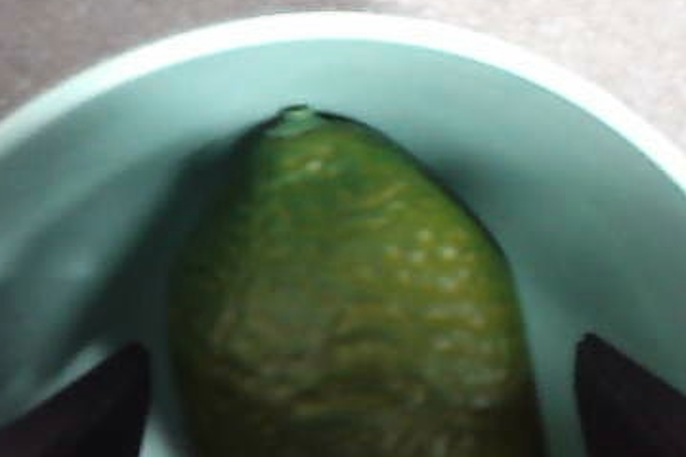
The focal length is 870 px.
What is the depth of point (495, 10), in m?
0.166
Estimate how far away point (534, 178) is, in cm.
12.9
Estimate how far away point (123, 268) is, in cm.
14.4
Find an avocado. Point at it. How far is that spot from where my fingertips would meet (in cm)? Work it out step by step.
Where the fingertips would meet: pixel (373, 364), depth ~ 12.3 cm
Avocado: pixel (358, 356), depth ~ 10.5 cm
Ahead = object depth - fingertip depth = 10.5 - 12.3 = -1.8 cm
Right of the fingertips ~ -0.2 cm
Down from the fingertips ~ -0.5 cm
Total distance = sqrt(ahead**2 + right**2 + down**2) = sqrt((-1.8)**2 + (-0.2)**2 + (-0.5)**2) = 1.9 cm
